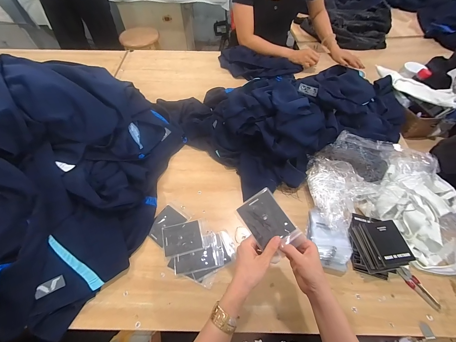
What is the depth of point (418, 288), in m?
0.499
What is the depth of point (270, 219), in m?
0.416
